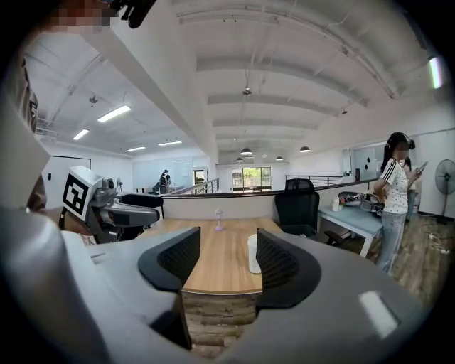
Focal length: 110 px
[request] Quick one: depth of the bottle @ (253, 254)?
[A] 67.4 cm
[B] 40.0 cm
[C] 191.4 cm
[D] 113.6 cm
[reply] [B] 40.0 cm
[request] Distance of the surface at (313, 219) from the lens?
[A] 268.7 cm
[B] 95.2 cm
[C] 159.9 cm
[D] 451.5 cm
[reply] [B] 95.2 cm
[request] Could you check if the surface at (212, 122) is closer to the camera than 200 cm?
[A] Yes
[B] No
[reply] [B] No
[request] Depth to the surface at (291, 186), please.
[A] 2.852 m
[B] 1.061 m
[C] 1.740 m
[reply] [B] 1.061 m
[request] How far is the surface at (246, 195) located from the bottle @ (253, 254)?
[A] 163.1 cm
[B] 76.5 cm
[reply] [B] 76.5 cm
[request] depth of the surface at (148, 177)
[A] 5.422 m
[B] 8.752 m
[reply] [A] 5.422 m
